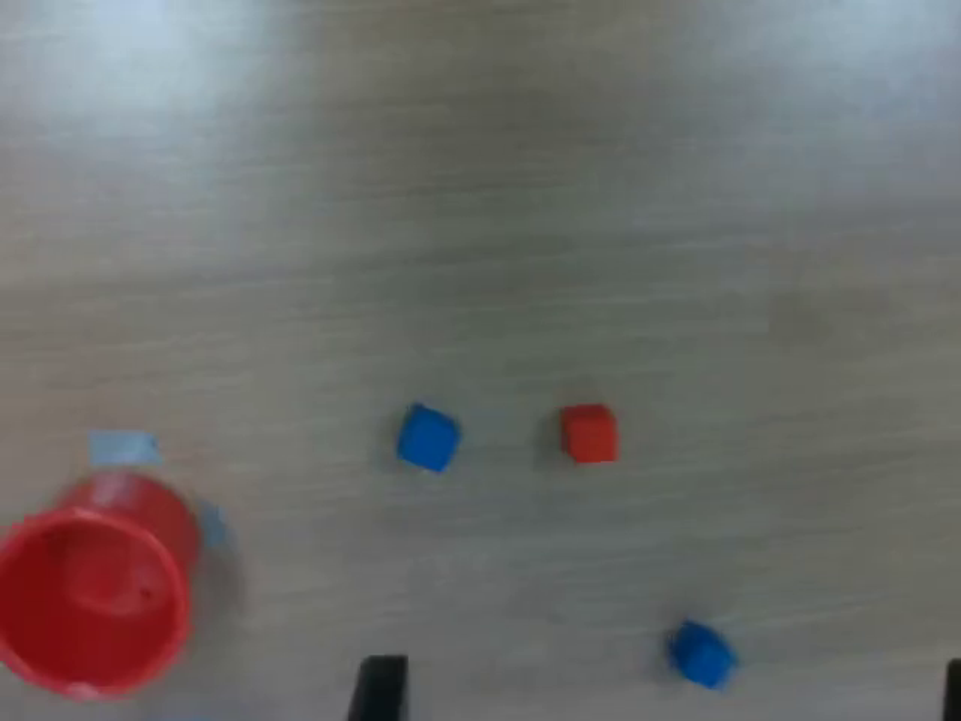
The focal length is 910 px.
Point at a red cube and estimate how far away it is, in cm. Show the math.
Location: (589, 427)
Opposite edges: (588, 404), (592, 461)
Size in the image = sqrt((592 - 588)**2 + (461 - 404)**2) = 57 px
True size ~ 3.3 cm
Distance from the camera = focal length * true size / size in the image = 910 * 3.3 / 57 = 52.7 cm
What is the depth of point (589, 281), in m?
0.503
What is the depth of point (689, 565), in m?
0.549
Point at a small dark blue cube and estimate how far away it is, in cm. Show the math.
Location: (428, 442)
Opposite edges: (402, 428), (455, 449)
Size in the image = sqrt((455 - 402)**2 + (449 - 428)**2) = 57 px
True size ~ 3.0 cm
Distance from the camera = focal length * true size / size in the image = 910 * 3.0 / 57 = 47.9 cm
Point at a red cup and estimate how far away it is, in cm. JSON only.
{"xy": [95, 570], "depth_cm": 49.7}
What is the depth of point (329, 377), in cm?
49.7
